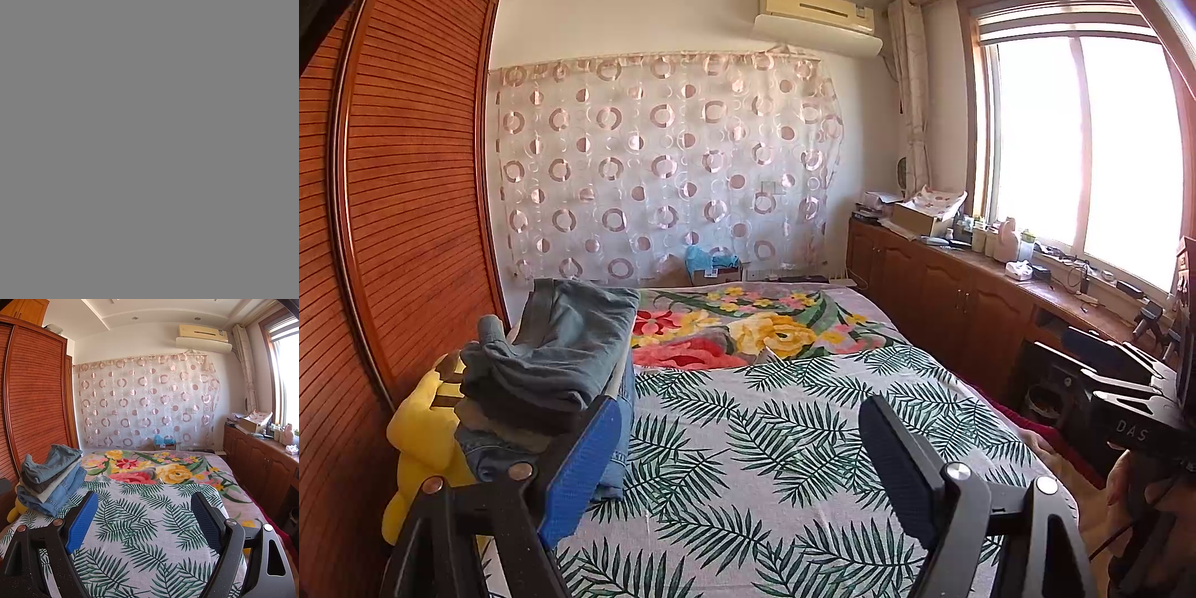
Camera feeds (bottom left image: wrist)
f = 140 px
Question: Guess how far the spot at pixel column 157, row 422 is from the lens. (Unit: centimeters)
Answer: Roughly 217.6 cm

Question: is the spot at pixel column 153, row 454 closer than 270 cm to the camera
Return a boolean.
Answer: True

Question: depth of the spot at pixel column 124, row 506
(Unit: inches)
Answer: Roughly 13.8 in

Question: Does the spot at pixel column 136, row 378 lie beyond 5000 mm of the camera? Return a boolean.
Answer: False

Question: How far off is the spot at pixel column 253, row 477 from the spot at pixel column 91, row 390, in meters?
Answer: Roughly 2.559 m

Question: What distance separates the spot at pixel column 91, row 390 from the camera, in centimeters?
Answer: Roughly 210.4 cm

